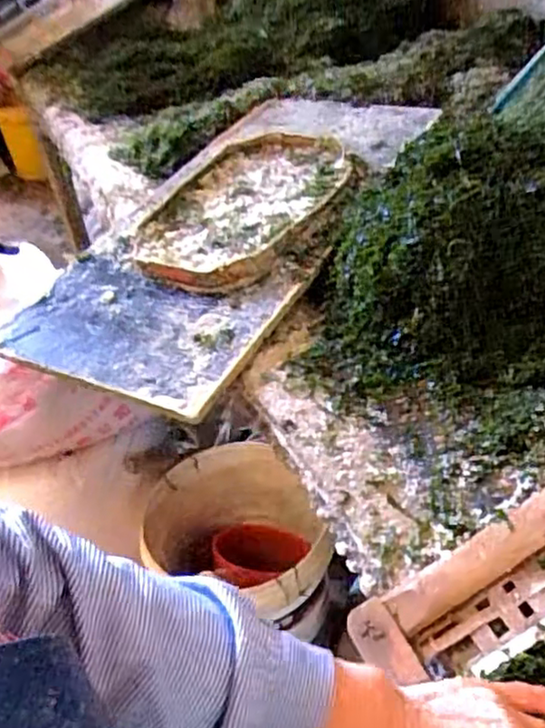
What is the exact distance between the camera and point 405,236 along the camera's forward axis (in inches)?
30.03

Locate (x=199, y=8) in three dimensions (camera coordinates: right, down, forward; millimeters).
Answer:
(-192, -935, 1849)

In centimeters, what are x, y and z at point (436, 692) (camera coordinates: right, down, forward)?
(9.8, 19.6, 39.8)

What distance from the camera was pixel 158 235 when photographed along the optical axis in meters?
0.950

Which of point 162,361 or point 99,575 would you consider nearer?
point 99,575

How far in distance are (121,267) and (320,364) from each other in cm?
34.2

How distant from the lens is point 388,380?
0.736 meters

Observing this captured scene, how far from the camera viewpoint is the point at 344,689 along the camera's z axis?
367mm

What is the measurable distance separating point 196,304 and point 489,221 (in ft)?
1.174

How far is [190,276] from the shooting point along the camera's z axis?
88.7 centimetres

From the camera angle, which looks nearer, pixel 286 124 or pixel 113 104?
pixel 286 124

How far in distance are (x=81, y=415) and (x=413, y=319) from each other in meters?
0.558

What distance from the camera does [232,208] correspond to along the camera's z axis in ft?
3.229

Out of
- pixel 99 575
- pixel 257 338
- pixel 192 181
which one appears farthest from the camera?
pixel 192 181

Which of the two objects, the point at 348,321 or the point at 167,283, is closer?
the point at 348,321

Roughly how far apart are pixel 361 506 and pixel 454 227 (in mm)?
325

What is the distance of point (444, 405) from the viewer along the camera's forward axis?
0.704 meters

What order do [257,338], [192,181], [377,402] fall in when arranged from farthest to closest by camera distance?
[192,181], [257,338], [377,402]

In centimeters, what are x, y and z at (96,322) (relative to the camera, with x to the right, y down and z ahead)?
(-22.3, -5.2, 87.1)

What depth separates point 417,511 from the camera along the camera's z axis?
606 millimetres

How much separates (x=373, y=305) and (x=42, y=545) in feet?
1.784

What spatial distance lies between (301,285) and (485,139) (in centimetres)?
27.6

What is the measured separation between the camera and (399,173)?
0.904 m
